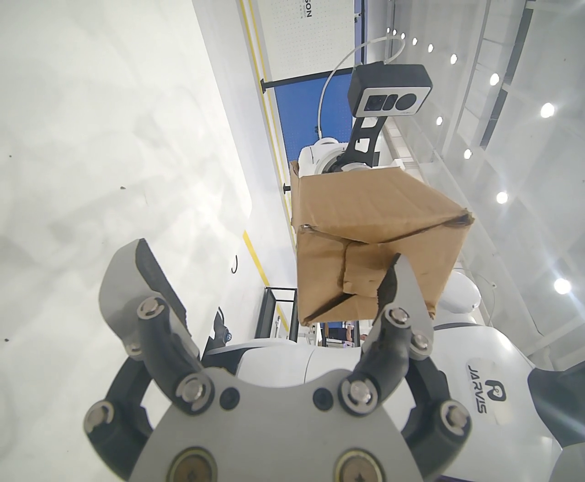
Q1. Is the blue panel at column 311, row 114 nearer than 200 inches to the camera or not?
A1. yes

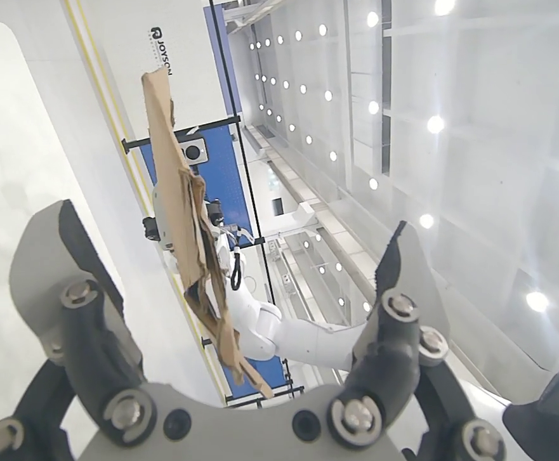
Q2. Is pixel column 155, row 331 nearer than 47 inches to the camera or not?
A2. no

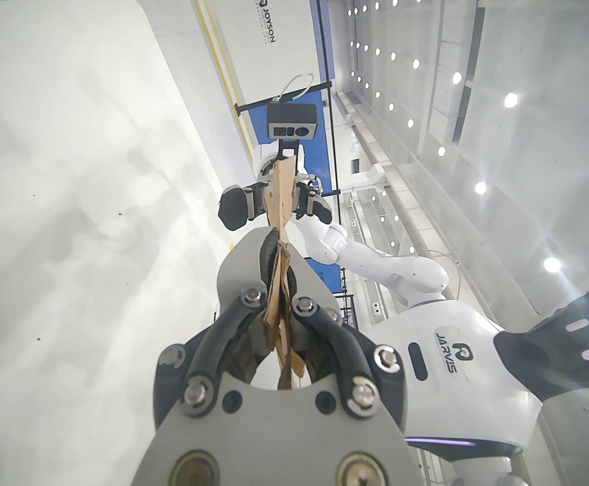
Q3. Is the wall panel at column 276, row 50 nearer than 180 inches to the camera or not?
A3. yes

